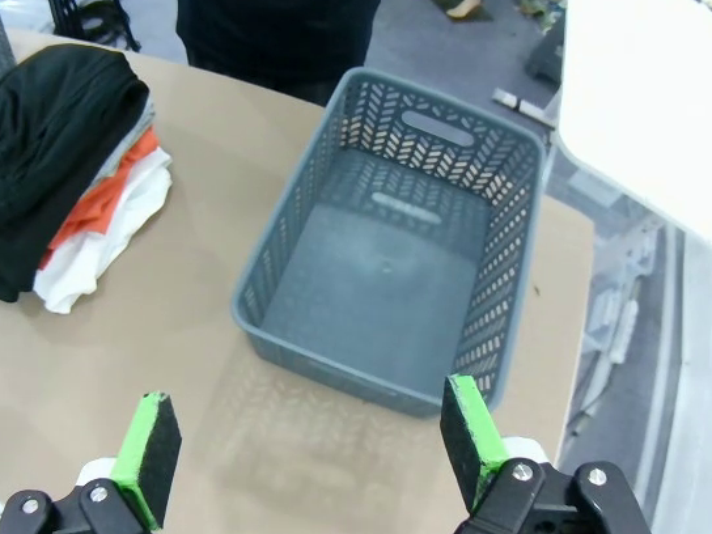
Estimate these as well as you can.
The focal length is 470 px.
**What is the direct line distance between the orange-red T-shirt at pixel (97, 217) and the white T-shirt at pixel (97, 265)? Answer in centimeters. Reply in plain English.**
Straight-line distance, the orange-red T-shirt at pixel (97, 217) to the white T-shirt at pixel (97, 265): 5.0 centimeters.

**I'm trying to figure out if the point at (378, 53) or the white T-shirt at pixel (97, 265) is closer to the camera. Which? Use a full sentence.**
Between the white T-shirt at pixel (97, 265) and the point at (378, 53), the nearer to the camera turns out to be the white T-shirt at pixel (97, 265).

**Estimate the true distance between the point at (423, 348) and the point at (195, 501). Answer in centimeters. Use a full sentence.**
In the real scene, the point at (423, 348) and the point at (195, 501) are separated by 27.5 centimeters, point to point.

**How far apart are the point at (71, 28) and the point at (378, 53) in real space, point to point? Answer in centimeters. Use a full sentence.**
The vector from the point at (71, 28) to the point at (378, 53) has a length of 127.5 centimeters.

**Estimate the distance that separates the point at (552, 457) and the point at (121, 58). Answer in centimeters. Use a full sentence.**
Measured in 3D, the distance from the point at (552, 457) to the point at (121, 58) is 60.4 centimeters.

**Does the camera see the point at (423, 348) at a greater distance than the point at (71, 28)? (yes/no)**
No.

**Would the point at (662, 441) be farther from the viewpoint than the orange-red T-shirt at pixel (97, 217)? (yes/no)**
Yes.

